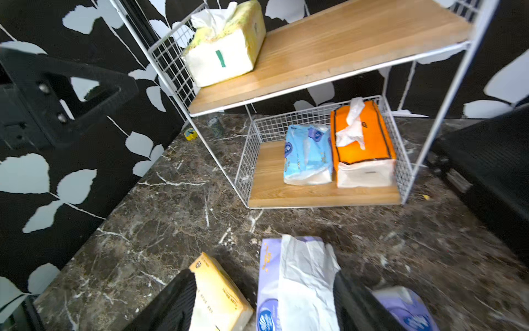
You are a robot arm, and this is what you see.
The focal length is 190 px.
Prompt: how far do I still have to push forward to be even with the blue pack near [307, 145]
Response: Close to 12.2 inches.

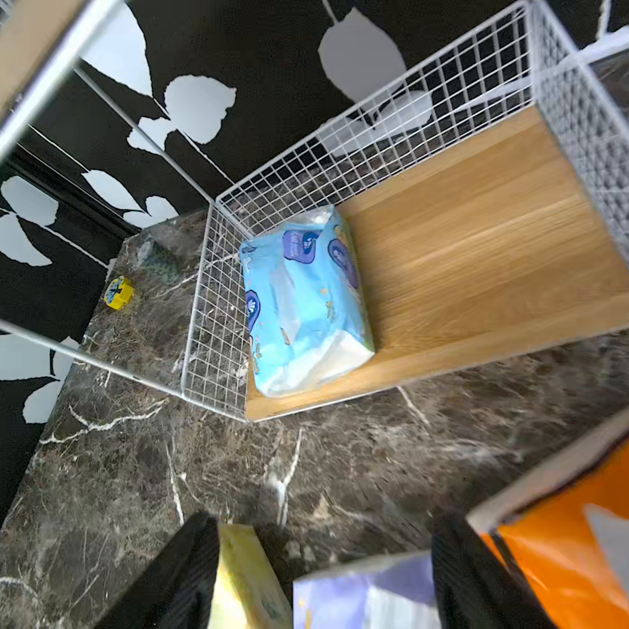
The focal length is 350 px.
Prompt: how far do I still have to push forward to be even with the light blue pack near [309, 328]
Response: Close to 6.4 inches.

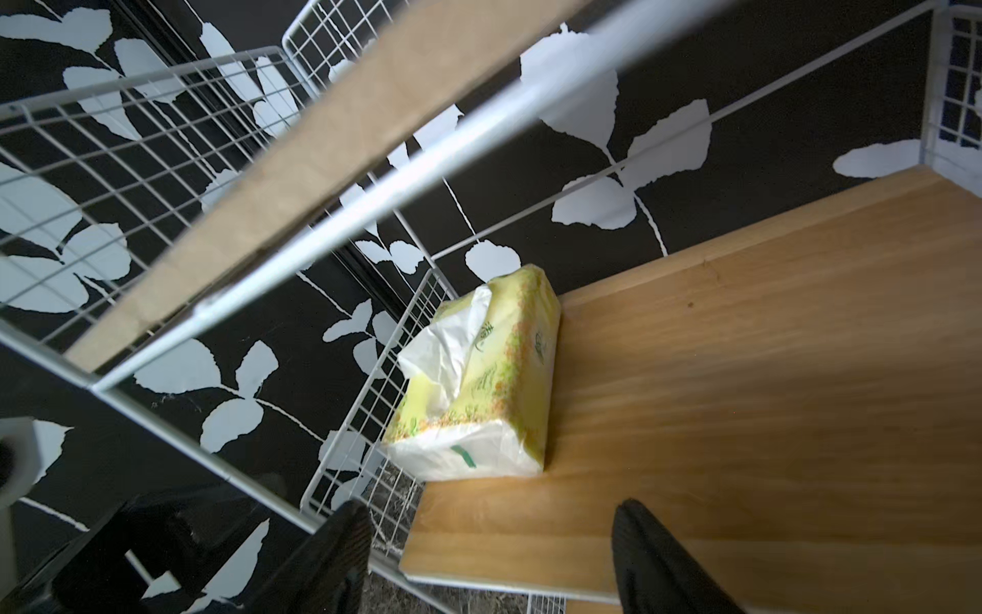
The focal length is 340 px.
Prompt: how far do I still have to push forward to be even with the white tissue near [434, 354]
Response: Close to 4.4 inches.

